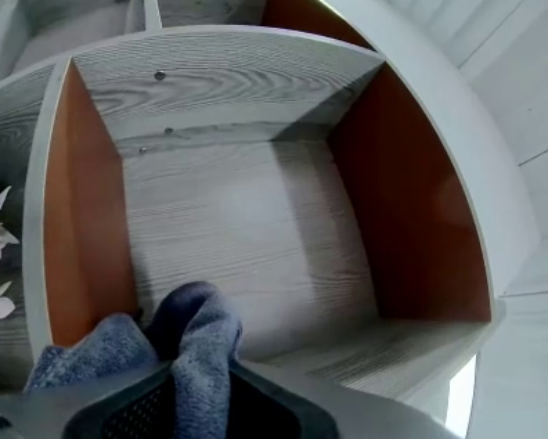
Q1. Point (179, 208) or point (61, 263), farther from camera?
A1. Point (179, 208).

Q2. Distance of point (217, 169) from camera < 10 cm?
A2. No.

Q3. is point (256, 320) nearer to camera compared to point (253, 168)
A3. Yes.

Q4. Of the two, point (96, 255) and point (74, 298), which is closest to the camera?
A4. Point (74, 298).

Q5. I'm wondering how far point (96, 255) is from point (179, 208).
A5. 11.8 cm.

